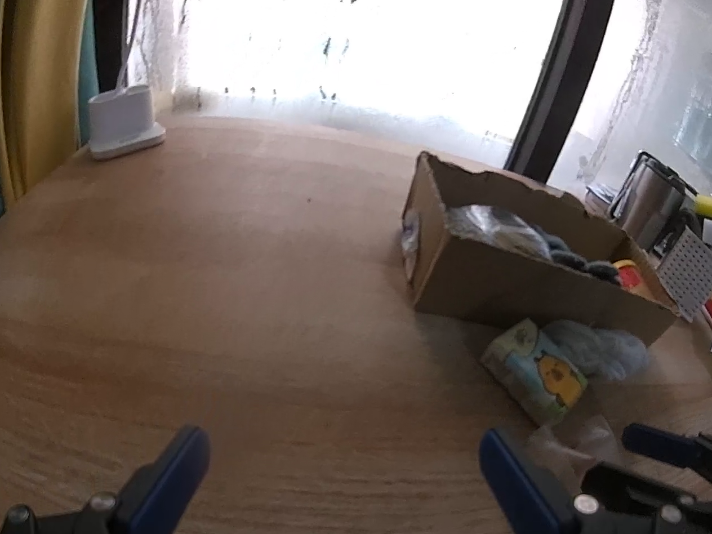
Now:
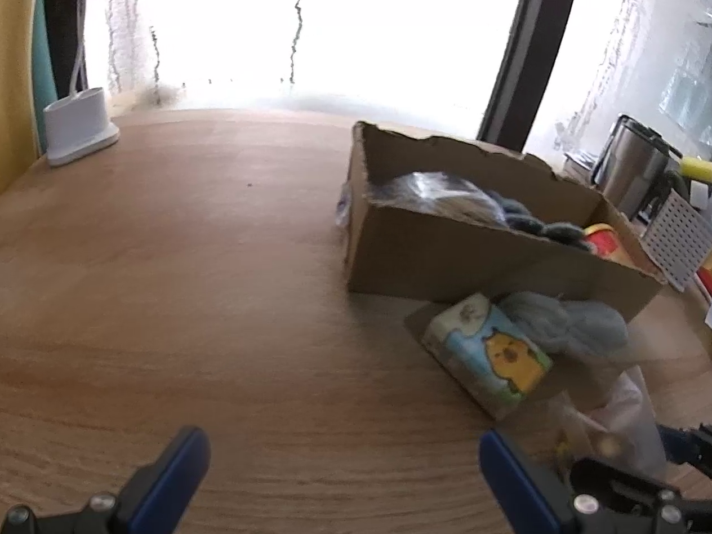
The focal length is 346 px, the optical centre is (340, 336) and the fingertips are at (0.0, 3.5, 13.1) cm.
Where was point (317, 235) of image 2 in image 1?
[377, 256]
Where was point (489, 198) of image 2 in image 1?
[535, 233]
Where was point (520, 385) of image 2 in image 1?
[565, 399]
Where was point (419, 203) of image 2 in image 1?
[481, 235]
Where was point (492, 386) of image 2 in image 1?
[543, 400]
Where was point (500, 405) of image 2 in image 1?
[549, 417]
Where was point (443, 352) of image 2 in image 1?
[501, 369]
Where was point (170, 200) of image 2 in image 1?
[224, 207]
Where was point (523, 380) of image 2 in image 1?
[567, 396]
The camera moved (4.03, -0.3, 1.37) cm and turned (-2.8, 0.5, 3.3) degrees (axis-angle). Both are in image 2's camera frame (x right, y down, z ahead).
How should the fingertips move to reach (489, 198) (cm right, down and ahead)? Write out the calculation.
Same point in image 1: (535, 233)
Lens distortion: too large to triangulate
Depth by eye ≈ 21.2 cm
Right of the camera ≈ 10.4 cm
Down from the camera ≈ -9.6 cm
Offset = (right, down, depth) - fingertips = (10.4, -9.6, 21.2) - (0.0, 3.5, 13.1) = (10.4, -13.1, 8.1) cm
Between the fingers? no
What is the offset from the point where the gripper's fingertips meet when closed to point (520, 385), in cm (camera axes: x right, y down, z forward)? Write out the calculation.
Same point in image 1: (565, 399)
Lens distortion: too large to triangulate
Depth by eye ≈ 15.7 cm
Right of the camera ≈ 9.1 cm
Down from the camera ≈ 2.5 cm
Offset = (right, down, depth) - fingertips = (9.1, 2.5, 15.7) - (0.0, 3.5, 13.1) = (9.1, -1.0, 2.6) cm
Between the fingers? no
